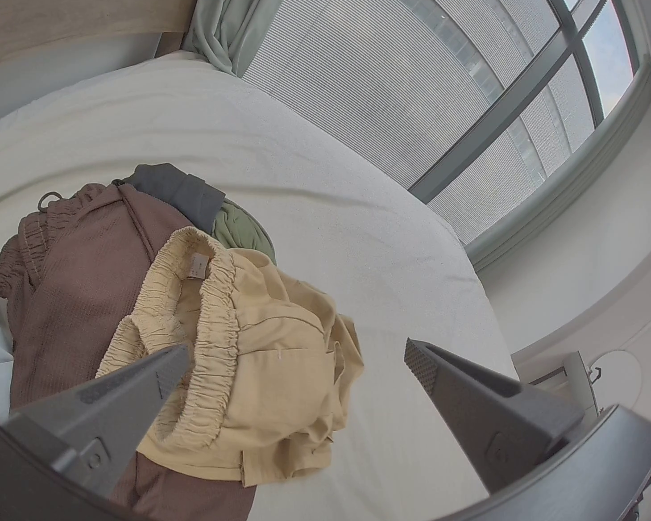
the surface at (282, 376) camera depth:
0.155 meters
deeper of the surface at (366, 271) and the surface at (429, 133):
The surface at (429, 133)
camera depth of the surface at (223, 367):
0.142 meters
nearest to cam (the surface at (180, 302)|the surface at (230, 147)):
The surface at (180, 302)
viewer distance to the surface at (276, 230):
0.417 meters
